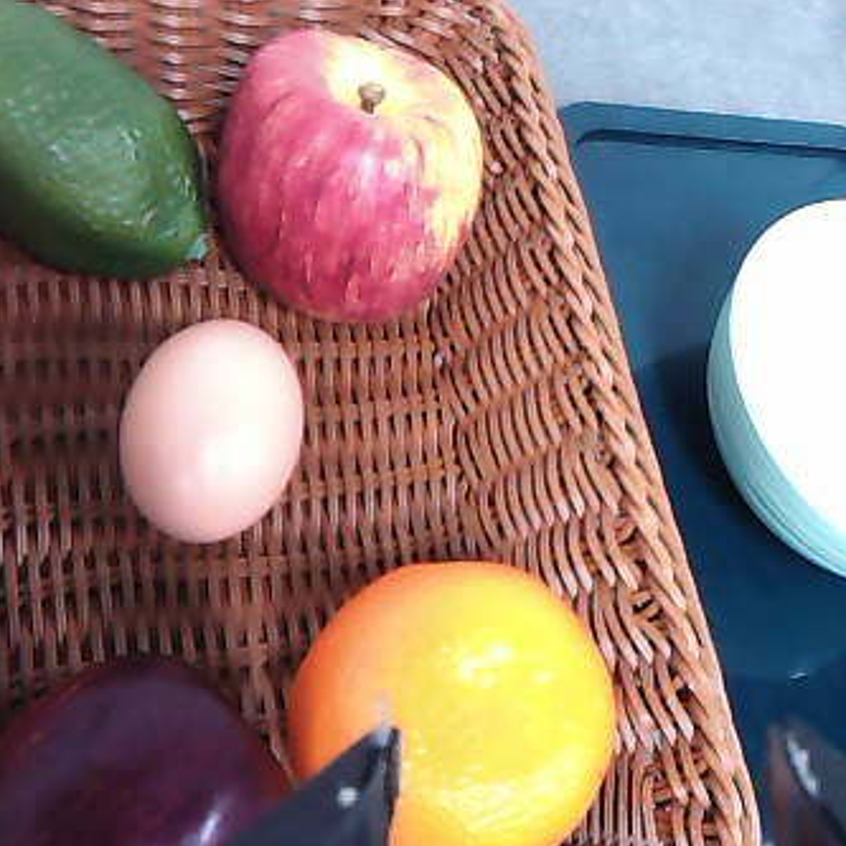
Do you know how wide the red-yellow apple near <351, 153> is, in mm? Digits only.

67

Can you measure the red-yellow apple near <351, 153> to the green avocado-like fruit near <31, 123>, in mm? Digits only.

76

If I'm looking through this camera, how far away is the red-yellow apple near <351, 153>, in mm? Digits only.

293

